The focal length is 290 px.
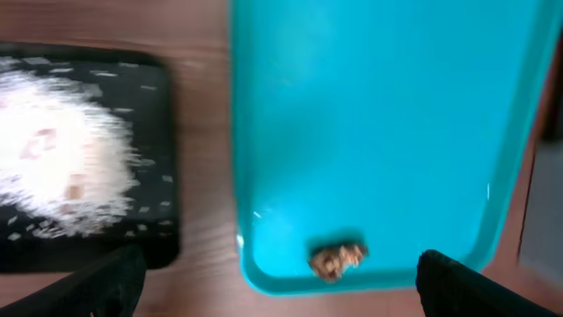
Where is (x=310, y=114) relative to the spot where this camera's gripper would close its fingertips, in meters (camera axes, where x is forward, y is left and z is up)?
(0.179, -0.028, 0.077)

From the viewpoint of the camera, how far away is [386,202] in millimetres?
315

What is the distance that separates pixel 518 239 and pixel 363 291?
0.686ft

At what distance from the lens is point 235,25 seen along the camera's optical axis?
240 millimetres

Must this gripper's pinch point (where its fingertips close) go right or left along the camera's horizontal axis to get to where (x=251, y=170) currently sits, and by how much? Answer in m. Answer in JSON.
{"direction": "left", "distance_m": 0.030}

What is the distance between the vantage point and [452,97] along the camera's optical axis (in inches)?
11.37

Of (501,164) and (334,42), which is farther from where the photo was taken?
(501,164)

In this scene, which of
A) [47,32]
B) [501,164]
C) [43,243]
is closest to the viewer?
[47,32]

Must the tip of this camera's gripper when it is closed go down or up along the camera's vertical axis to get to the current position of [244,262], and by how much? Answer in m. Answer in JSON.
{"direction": "down", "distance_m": 0.075}

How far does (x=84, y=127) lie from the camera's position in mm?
248

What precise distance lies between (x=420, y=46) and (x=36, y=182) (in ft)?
1.232

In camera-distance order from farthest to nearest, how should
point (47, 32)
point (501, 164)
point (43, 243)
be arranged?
point (501, 164) → point (43, 243) → point (47, 32)

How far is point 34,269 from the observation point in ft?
0.901

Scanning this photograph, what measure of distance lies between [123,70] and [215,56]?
78mm

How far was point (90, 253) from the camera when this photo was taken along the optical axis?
0.279 m

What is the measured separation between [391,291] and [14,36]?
0.456 meters

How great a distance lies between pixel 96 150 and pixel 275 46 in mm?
185

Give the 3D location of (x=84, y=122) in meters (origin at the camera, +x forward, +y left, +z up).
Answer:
(0.247, 0.172, 0.032)

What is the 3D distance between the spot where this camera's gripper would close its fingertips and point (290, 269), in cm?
24.7

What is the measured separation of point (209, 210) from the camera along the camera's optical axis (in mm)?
292

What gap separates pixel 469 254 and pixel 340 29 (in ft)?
1.019

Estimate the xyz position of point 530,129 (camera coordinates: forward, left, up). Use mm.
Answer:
(314, -275, 33)

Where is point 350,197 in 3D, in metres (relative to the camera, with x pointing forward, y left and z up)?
(0.307, -0.073, -0.041)

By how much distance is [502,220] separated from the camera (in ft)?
1.084

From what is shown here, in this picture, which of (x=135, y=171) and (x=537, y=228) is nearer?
(x=135, y=171)

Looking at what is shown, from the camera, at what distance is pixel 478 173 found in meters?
0.321

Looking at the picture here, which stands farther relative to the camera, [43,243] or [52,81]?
[43,243]
